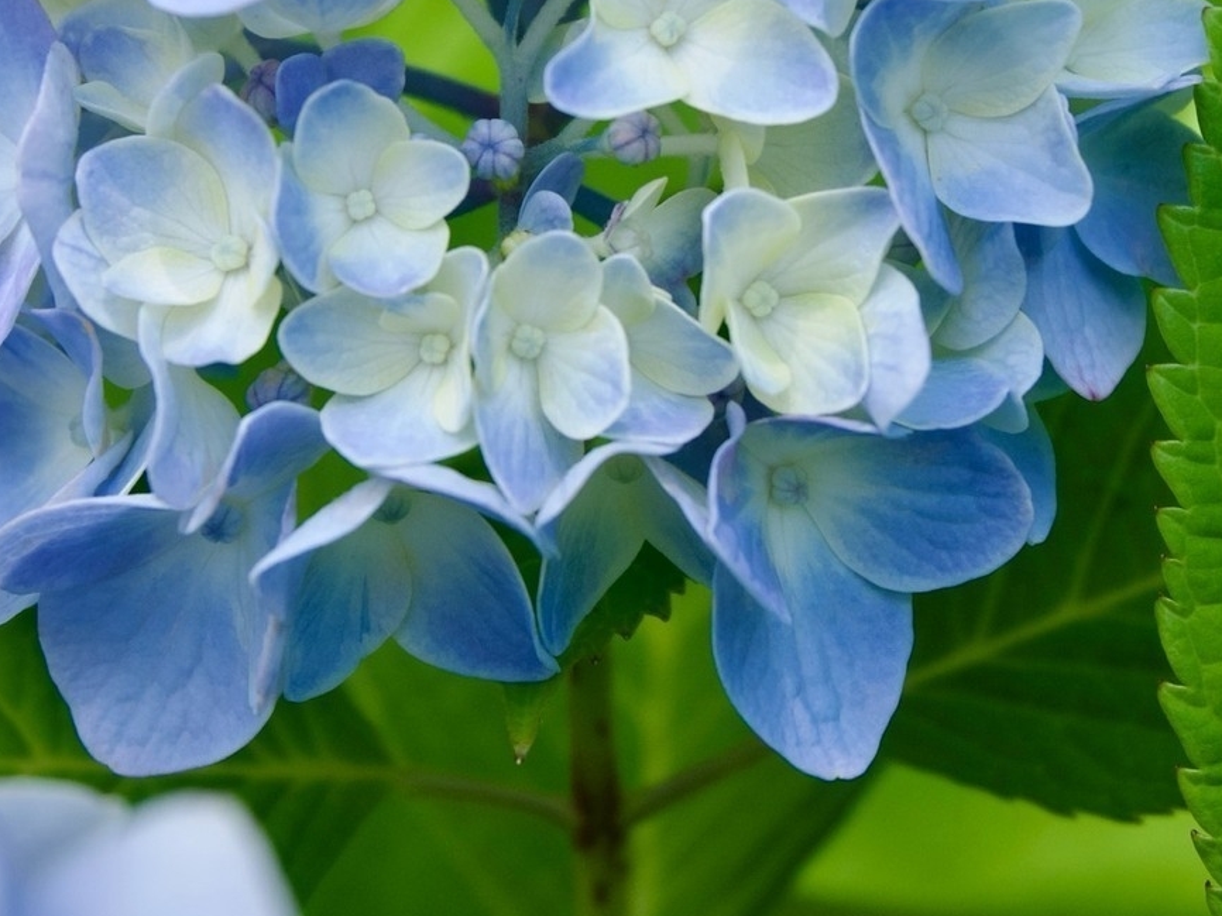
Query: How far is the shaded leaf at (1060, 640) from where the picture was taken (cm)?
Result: It's about 34.2 cm away.
